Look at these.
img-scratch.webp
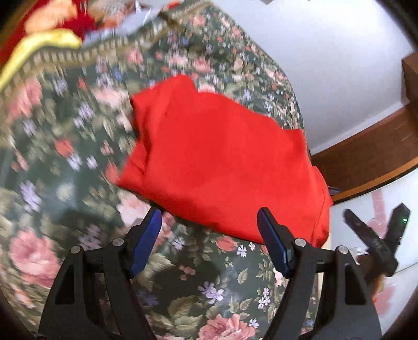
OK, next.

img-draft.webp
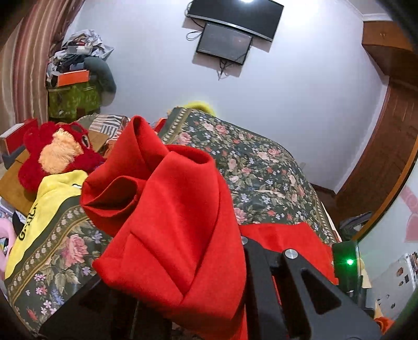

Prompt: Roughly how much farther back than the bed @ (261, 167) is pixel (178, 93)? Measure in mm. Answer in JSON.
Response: {"result_mm": 660}

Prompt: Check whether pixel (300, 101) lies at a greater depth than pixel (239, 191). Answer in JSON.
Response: {"result": true}

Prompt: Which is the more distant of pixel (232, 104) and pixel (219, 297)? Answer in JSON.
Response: {"result": "pixel (232, 104)"}

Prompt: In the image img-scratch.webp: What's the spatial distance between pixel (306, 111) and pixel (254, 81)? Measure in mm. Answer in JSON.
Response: {"result_mm": 1468}

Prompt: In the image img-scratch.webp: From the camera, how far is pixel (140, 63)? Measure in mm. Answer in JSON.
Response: {"result_mm": 271}

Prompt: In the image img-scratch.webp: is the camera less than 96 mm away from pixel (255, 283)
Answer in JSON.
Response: {"result": false}

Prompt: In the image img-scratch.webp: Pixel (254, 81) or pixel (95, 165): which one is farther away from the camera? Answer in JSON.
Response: {"result": "pixel (254, 81)"}

